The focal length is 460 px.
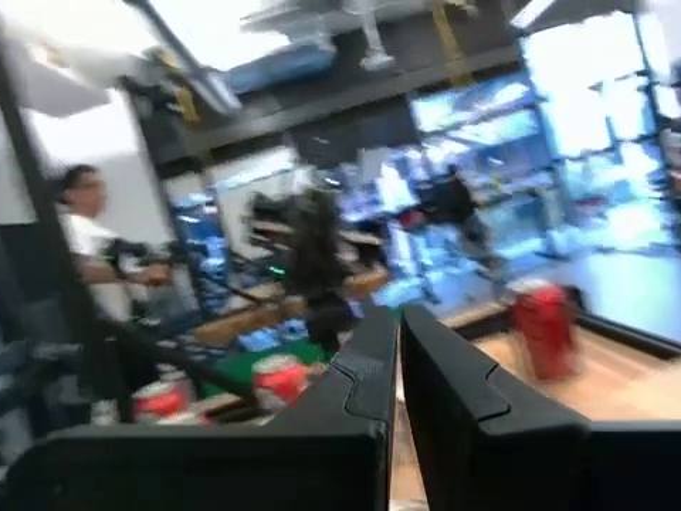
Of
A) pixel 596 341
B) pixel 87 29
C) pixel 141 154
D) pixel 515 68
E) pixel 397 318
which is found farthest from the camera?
pixel 515 68

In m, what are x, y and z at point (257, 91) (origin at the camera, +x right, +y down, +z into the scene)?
(-0.662, -1.315, 3.717)

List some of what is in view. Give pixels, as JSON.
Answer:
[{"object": "person", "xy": [82, 229]}]

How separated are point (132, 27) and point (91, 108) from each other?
1.975ft

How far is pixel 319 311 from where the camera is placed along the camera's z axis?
2.320 ft

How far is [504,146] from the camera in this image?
12.223 feet

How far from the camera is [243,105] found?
3725 millimetres

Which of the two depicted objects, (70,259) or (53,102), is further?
(53,102)

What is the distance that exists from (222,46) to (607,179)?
314.1cm

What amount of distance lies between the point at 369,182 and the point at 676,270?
229.2 centimetres

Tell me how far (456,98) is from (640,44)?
1490mm

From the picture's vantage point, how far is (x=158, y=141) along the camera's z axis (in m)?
3.525

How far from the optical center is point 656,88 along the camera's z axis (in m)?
3.442

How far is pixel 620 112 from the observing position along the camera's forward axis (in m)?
3.584

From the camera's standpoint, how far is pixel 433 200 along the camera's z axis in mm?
3648

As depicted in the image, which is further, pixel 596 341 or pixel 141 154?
pixel 141 154

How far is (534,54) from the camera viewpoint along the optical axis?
3620mm

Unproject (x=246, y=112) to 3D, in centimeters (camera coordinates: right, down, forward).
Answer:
(-75.4, -114.6, 373.0)
